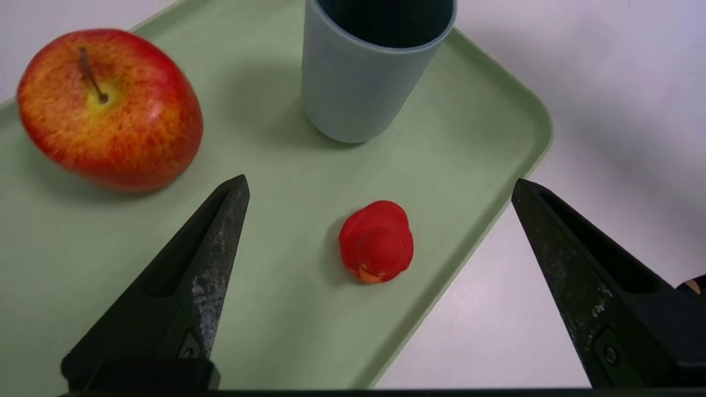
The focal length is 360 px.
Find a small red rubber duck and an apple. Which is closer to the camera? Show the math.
Small red rubber duck: at (376, 241), depth ≈ 19.0 cm
Apple: at (111, 111), depth ≈ 16.1 cm
Compare the depths: 16.1 < 19.0
Answer: apple
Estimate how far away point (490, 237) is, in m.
0.252
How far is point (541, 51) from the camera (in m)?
0.318
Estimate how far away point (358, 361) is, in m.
0.210
